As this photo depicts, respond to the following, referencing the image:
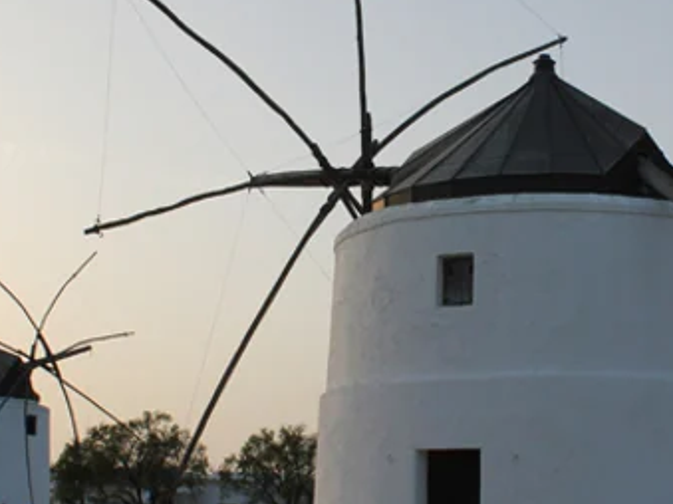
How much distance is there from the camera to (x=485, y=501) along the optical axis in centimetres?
1530

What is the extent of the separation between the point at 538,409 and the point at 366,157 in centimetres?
688

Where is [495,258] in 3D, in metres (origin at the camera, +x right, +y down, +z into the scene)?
(1.96, 0.08, 16.09)

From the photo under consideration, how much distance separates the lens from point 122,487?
57.9 metres

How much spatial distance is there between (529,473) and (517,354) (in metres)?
1.45

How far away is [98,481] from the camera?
188 feet

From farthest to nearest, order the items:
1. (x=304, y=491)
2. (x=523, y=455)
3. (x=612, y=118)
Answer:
(x=304, y=491) → (x=612, y=118) → (x=523, y=455)

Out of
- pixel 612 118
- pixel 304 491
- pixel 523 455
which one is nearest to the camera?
pixel 523 455

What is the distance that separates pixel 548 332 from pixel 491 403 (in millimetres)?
1101

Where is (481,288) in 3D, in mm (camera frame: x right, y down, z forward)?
(1790, 453, 16122)

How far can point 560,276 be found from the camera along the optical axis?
1576cm

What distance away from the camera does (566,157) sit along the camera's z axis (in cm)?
1664

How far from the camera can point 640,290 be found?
51.8ft

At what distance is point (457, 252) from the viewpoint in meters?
16.4

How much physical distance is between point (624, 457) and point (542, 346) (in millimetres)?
1625

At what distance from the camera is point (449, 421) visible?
15.8m

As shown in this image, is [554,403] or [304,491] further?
[304,491]

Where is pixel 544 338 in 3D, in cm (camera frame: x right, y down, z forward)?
(250, 103, 1560)

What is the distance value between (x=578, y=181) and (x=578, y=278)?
135 cm

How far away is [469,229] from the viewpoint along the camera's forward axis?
16.3 meters

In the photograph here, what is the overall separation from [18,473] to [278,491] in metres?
14.9

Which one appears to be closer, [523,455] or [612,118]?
[523,455]

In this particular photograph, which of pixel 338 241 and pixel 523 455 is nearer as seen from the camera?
pixel 523 455
